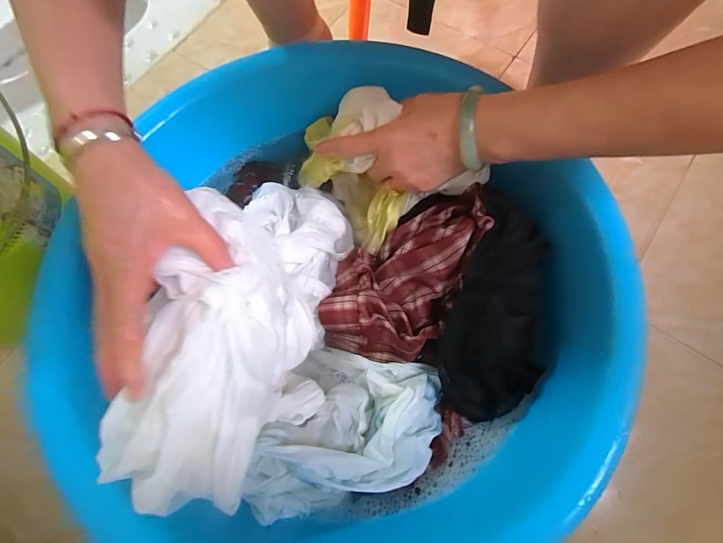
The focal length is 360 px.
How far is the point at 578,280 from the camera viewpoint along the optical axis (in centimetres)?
31.4

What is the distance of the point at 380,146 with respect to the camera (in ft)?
1.037

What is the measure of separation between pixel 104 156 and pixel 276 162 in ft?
0.759

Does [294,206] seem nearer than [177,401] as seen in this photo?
No

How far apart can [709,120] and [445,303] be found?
8.82 inches

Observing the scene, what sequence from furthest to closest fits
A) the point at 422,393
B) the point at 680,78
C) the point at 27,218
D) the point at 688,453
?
the point at 688,453, the point at 27,218, the point at 422,393, the point at 680,78

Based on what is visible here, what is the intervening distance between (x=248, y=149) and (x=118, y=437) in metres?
0.331

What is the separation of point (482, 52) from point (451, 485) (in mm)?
624

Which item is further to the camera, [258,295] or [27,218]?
[27,218]

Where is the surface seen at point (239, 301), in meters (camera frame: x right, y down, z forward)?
(-0.092, 0.022, 0.268)

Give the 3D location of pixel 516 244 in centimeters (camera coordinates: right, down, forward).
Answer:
(14.2, -2.4, 32.8)

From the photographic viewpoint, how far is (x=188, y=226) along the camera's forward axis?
0.250 metres

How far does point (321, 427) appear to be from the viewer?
336mm

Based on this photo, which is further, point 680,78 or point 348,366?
point 348,366

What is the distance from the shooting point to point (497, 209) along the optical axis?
334 mm

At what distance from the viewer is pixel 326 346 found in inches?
14.89

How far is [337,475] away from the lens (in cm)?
29.1

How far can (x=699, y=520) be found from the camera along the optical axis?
1.253 feet

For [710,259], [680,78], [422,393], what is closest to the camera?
[680,78]

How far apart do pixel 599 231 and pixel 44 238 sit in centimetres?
55.6

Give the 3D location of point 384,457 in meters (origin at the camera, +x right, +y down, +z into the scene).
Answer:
(0.021, 0.164, 0.315)

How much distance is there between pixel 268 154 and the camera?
0.443m

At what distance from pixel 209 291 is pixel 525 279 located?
0.269m
